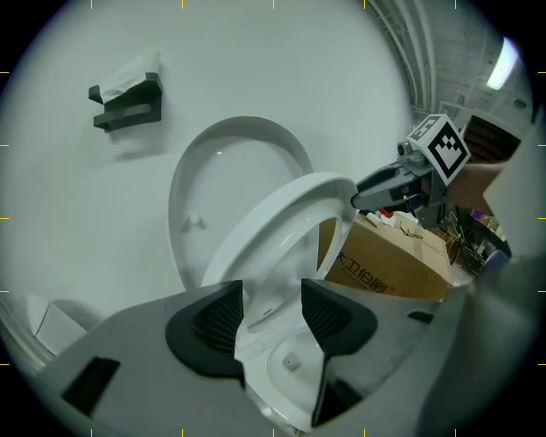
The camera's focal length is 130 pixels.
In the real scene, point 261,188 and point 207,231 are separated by 14.4cm, point to point.
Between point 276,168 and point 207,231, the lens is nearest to point 207,231.
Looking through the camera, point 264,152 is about 25.8cm away.
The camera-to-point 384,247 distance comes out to 48.4cm.
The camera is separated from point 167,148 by 27.4cm.
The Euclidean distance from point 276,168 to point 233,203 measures 13.0cm.
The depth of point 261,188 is 27.9cm.
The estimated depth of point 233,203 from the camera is 24.8cm.
